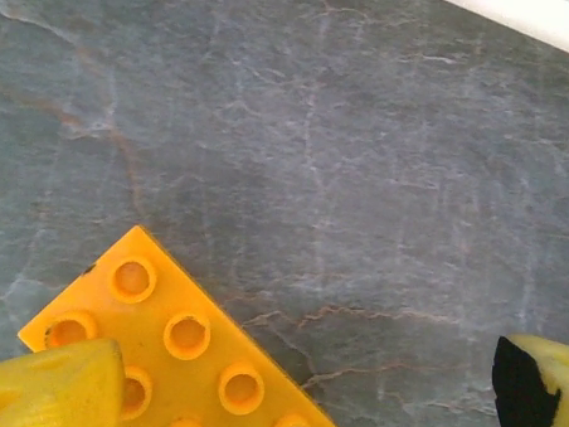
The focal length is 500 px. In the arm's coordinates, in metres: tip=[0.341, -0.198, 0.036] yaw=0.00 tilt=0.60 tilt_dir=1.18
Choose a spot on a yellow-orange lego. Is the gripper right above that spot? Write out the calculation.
Yellow-orange lego: pixel (214, 412)
Spot straight below the gripper: (278, 337)
Error right in the picture: about -0.016 m
Error up in the picture: about -0.013 m
Picture right, in the arm's axes = (cos(yaw), sin(yaw)) = (cos(0.00), sin(0.00)) = (1.000, 0.000)
Picture up, in the arm's axes = (-sin(yaw), cos(yaw)) = (0.000, 1.000)
Move = error right * picture right + error up * picture up = -0.016 * (1.000, 0.000) + (-0.013) * (0.000, 1.000) = (-0.016, -0.013) m
Goal = tip + move = (0.341, -0.198) + (-0.016, -0.013) = (0.325, -0.211) m
Length of the move = sqrt((-0.016)^2 + (-0.013)^2) = 0.021 m
Lined up (within 0.02 m)? 0.021 >= 0.02, so no
